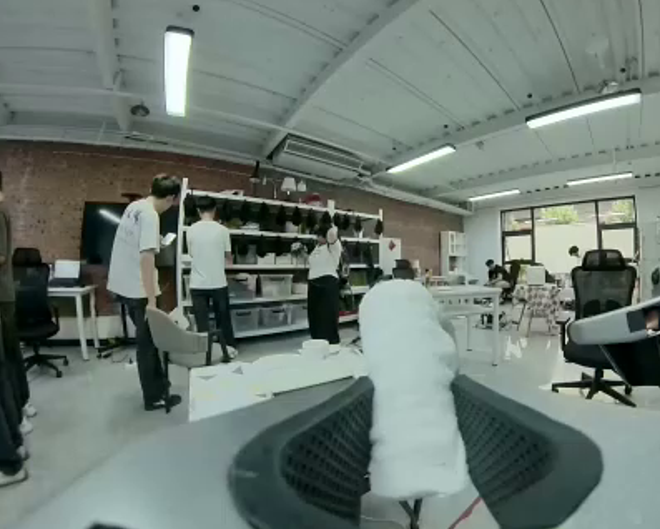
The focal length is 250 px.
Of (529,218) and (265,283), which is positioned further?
(529,218)

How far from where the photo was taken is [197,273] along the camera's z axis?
2.616 metres

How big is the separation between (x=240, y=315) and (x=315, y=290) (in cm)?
107.3

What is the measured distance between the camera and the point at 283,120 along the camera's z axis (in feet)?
10.190

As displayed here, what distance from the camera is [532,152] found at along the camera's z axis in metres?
3.000

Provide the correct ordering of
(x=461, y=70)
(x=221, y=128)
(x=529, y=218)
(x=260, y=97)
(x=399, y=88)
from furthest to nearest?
(x=529, y=218) → (x=221, y=128) → (x=260, y=97) → (x=399, y=88) → (x=461, y=70)

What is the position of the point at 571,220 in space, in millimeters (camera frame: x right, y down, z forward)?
(5194, -982, 3815)

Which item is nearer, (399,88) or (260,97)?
(399,88)

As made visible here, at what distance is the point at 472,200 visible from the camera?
486.4 cm

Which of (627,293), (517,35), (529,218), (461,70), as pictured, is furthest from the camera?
(529,218)

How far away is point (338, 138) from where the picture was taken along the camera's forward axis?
3736 millimetres

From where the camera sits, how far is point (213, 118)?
308.5 cm

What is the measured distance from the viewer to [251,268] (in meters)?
3.518

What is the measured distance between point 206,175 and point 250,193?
680 mm

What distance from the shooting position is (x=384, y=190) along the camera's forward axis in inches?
190.05

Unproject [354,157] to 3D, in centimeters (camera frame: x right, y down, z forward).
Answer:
(34.4, -174.4, 391.8)

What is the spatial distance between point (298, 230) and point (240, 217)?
83.4 centimetres

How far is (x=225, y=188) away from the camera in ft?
11.922

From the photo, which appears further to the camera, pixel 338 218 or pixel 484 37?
pixel 338 218

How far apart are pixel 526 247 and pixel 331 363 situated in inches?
223.39

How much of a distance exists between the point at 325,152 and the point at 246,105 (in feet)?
4.237

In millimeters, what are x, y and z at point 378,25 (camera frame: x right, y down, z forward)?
(230, -1797, 1445)

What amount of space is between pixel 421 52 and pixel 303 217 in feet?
8.470
